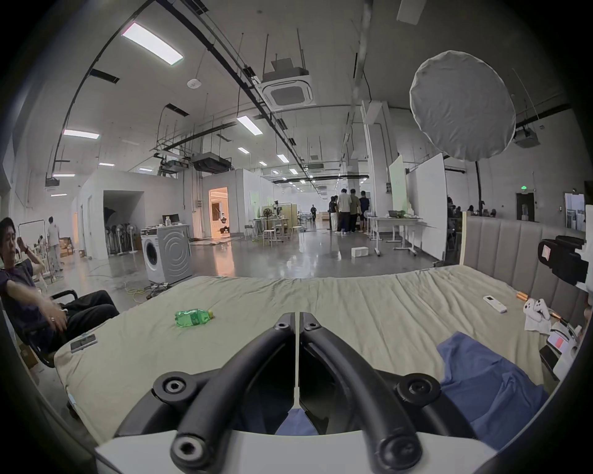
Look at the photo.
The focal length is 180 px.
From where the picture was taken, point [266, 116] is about 398 cm away.
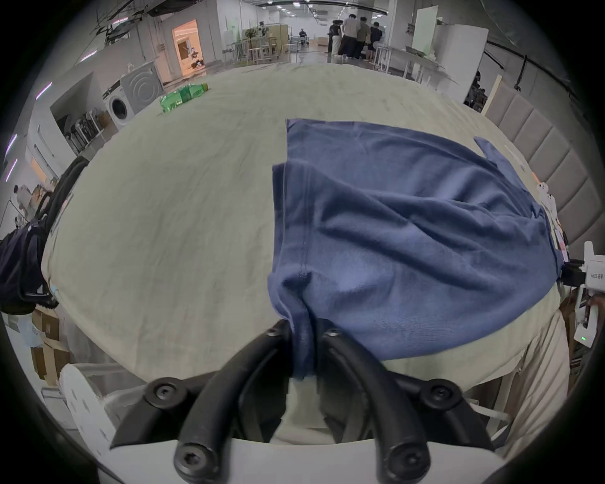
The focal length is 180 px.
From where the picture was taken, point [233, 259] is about 13 cm away.
